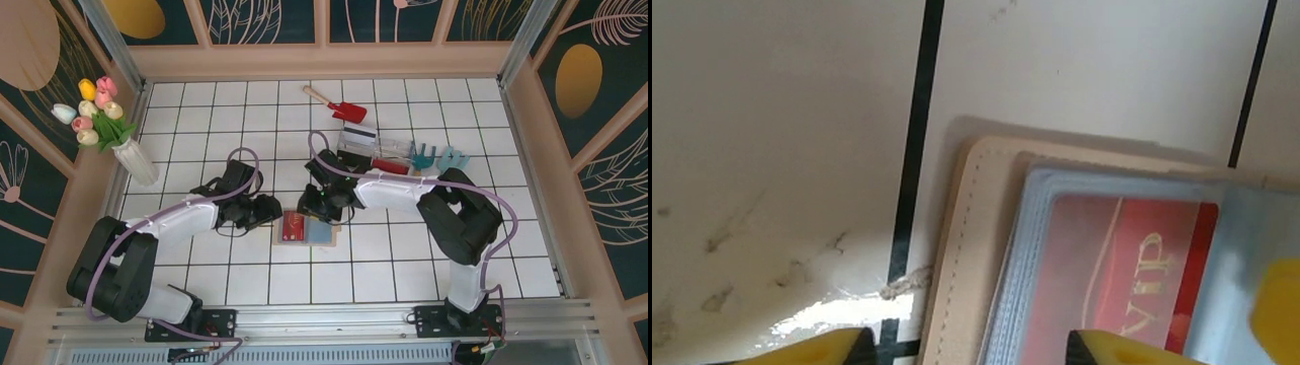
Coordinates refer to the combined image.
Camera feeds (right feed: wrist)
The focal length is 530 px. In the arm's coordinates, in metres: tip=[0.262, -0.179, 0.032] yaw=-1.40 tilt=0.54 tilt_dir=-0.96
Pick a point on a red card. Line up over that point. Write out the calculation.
Red card: pixel (1128, 264)
Spot straight below the gripper: (915, 294)
Offset right in the picture: about 0.052 m
Offset up in the picture: about -0.001 m
Picture right, in the arm's axes = (cos(yaw), sin(yaw)) = (cos(-1.40), sin(-1.40)) = (0.170, -0.985)
Picture up, in the arm's axes = (-sin(yaw), cos(yaw)) = (0.985, 0.170)
Move = offset right * picture right + offset up * picture up = 0.052 * (0.170, -0.985) + (-0.001) * (0.985, 0.170) = (0.008, -0.051) m
New position = tip + move = (0.262, -0.179) + (0.008, -0.051) = (0.270, -0.230) m
Distance to move = sqrt(0.008^2 + (-0.051)^2) = 0.052 m
Already lined up (within 0.02 m)? 0.052 >= 0.02, so no
